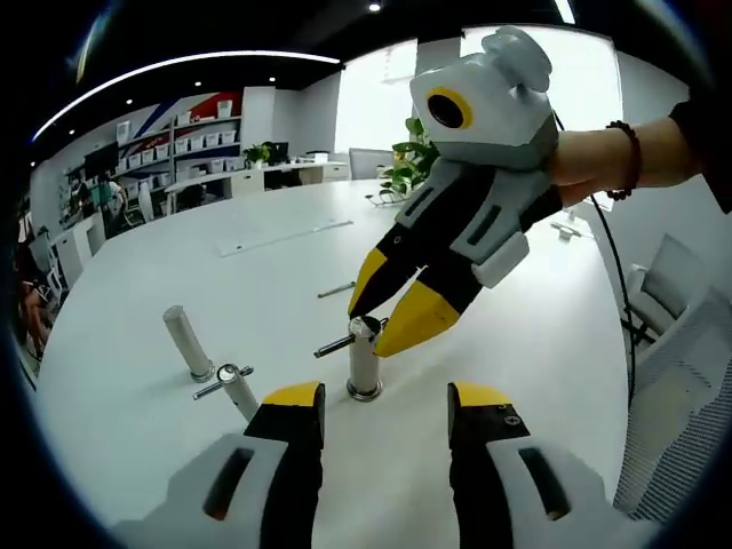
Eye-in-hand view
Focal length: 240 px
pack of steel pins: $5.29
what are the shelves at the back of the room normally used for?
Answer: storing things
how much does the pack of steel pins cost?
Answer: the pack of steel pins costs $5.29.
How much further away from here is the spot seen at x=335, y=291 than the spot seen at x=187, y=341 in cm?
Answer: 15.0cm
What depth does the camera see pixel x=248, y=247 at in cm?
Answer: 38.5cm
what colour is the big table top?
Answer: the table top is white.
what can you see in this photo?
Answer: metal pins, a table, grippers, a person's arm, plants, shelves, chairs
